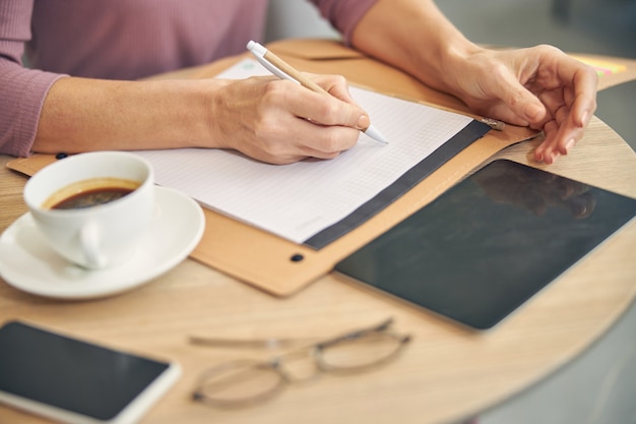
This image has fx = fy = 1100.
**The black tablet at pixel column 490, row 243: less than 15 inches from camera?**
No.

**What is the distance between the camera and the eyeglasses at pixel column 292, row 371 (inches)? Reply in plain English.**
The scene depth at the eyeglasses at pixel column 292, row 371 is 26.6 inches.

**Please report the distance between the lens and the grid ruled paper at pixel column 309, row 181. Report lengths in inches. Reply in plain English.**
Relative to the camera, the grid ruled paper at pixel column 309, row 181 sits at a depth of 33.7 inches.

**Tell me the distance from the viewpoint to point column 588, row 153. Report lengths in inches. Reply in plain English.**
The camera is separated from point column 588, row 153 by 35.0 inches.

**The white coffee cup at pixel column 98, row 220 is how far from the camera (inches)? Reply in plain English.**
The z-distance from the camera to the white coffee cup at pixel column 98, row 220 is 27.8 inches.

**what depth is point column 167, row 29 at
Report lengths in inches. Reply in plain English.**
The distance from the camera to point column 167, row 29 is 44.5 inches.

